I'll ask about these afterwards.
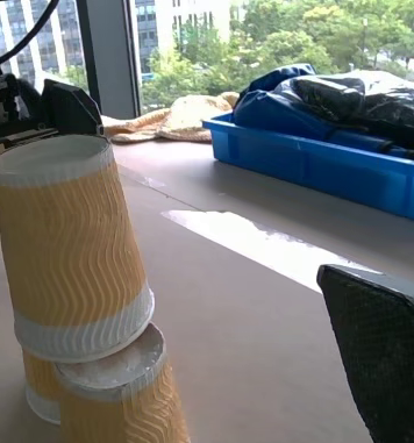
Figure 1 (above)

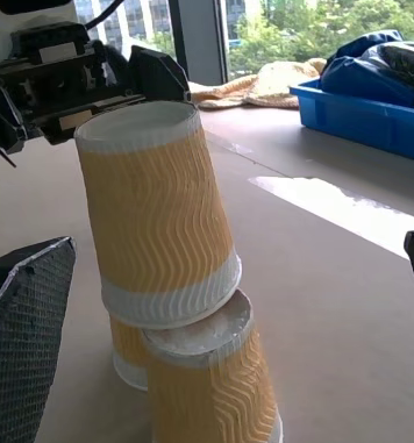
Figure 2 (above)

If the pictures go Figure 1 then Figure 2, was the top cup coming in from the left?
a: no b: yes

b: yes

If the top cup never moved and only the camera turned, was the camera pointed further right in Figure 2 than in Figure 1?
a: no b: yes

a: no

